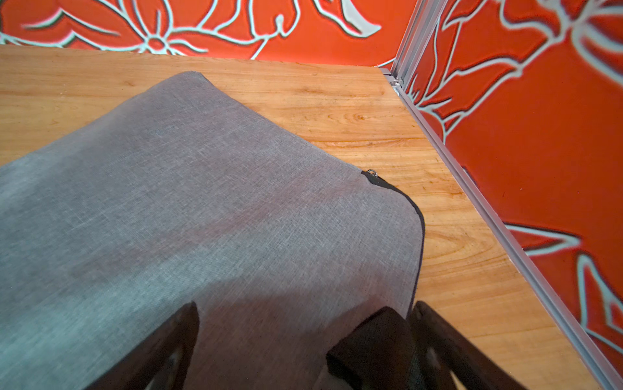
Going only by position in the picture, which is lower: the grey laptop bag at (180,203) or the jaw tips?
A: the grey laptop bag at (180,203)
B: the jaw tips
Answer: B
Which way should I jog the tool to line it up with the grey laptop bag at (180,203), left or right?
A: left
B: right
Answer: A
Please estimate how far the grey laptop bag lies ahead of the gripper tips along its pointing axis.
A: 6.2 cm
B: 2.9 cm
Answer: A
